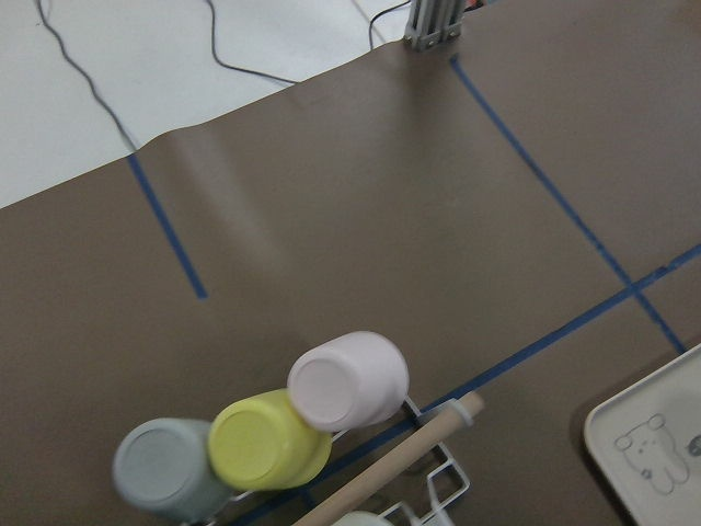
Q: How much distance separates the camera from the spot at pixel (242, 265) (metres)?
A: Around 0.530 m
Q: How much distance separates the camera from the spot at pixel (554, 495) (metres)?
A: Around 0.466 m
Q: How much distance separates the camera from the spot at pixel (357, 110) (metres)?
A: Around 0.605 m
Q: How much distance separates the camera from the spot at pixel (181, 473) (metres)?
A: Around 0.319 m
